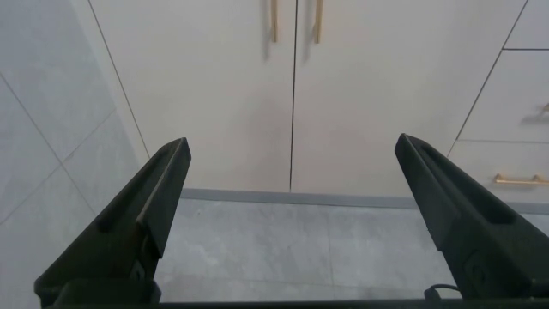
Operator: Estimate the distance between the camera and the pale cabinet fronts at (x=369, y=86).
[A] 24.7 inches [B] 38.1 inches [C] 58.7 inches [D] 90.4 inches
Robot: A
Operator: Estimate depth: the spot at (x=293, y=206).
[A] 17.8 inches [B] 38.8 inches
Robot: B
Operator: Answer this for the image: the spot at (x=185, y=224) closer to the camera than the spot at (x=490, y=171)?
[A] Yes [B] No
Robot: B
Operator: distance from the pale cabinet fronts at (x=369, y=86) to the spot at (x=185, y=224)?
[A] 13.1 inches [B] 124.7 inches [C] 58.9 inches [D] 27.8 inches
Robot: D
